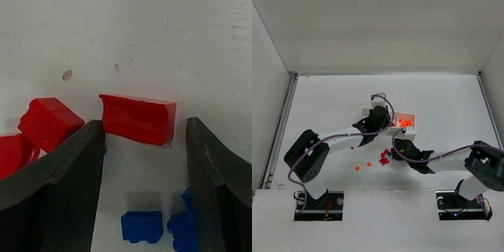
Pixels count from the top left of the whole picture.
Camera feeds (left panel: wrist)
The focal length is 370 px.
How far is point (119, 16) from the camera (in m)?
0.16
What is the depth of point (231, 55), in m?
0.15
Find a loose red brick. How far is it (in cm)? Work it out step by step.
Position in the image: (137, 118)
Edges: (133, 140), (138, 99)
Span in pixels = sqrt((138 - 133)**2 + (140 - 99)**2) = 41 px
Actual span ~ 1.7 cm
Distance = focal length * actual span / span in pixels = 370 * 1.7 / 41 = 15.3 cm
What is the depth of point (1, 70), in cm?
17.9
